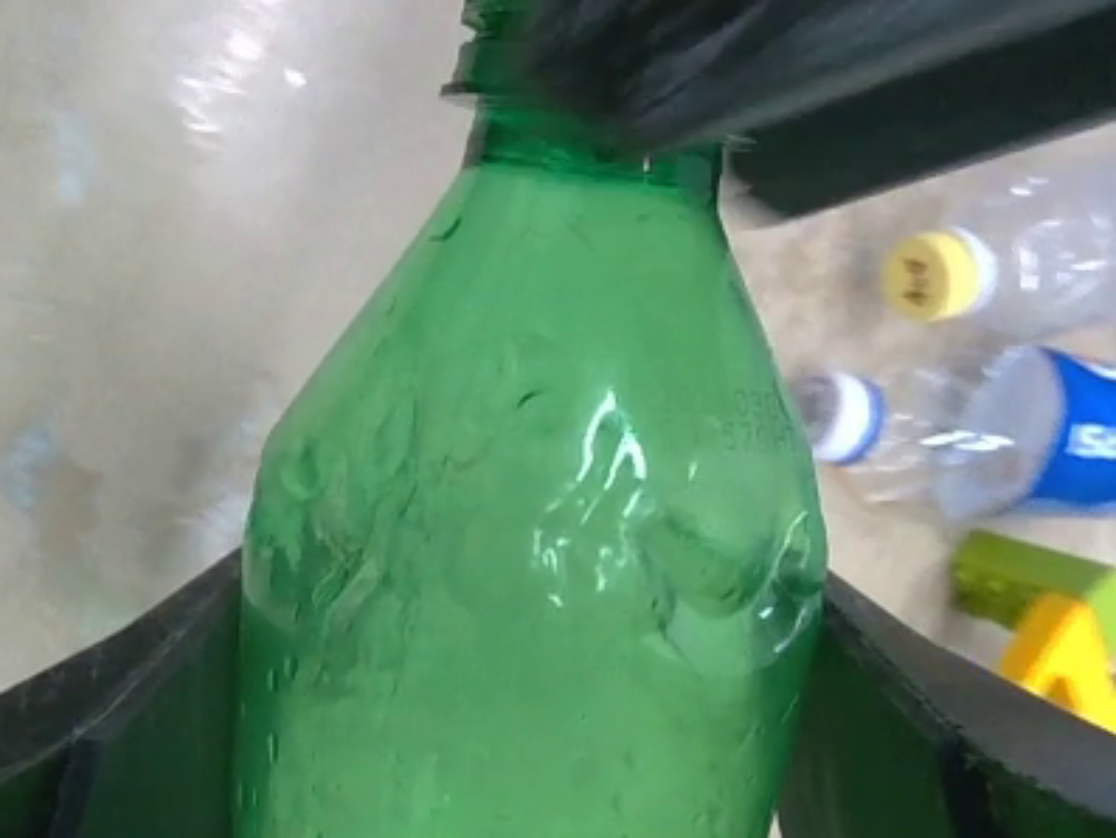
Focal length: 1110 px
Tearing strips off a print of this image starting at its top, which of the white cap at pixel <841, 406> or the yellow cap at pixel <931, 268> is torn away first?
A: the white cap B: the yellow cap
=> B
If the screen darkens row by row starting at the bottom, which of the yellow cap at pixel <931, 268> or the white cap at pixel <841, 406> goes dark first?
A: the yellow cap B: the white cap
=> B
